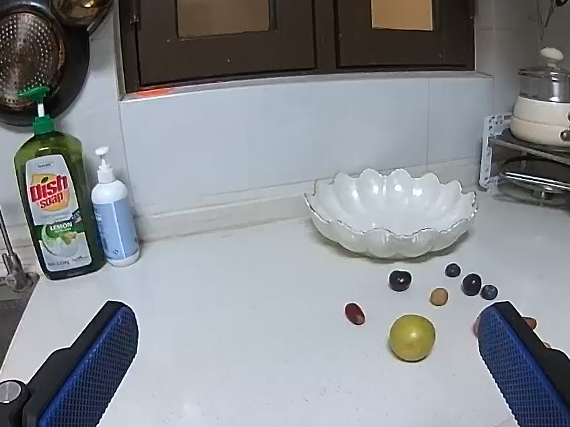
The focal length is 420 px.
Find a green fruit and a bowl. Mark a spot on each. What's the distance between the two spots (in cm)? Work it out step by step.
Green fruit: at (411, 338), depth ≈ 38.8 cm
Bowl: at (373, 213), depth ≈ 75.9 cm
Difference in the image plane ≈ 10.4 cm
Depth difference = 75.9 − 38.8 = 37.1 cm
Distance = √(difference in the image plane² + depth difference²) = √(10.4² + 37.1²) = 38.5 cm
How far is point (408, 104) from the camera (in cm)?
81.1
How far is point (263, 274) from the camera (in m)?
0.589
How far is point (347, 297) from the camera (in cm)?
52.5
